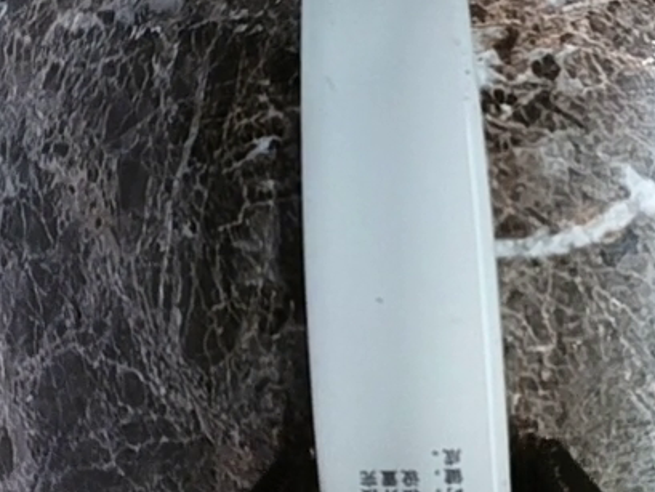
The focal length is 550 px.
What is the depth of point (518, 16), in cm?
11.4
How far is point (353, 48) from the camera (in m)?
0.09
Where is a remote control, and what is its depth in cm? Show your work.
Location: (391, 193)
Endpoints: (302, 226), (491, 213)
Size in the image = √((491 - 302)² + (226 - 213)²) = 189 px
Actual size ≈ 2.8 cm
Depth = focal length × actual size / size in the image = 550 × 2.8 / 189 = 8.1 cm
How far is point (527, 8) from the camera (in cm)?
11.4
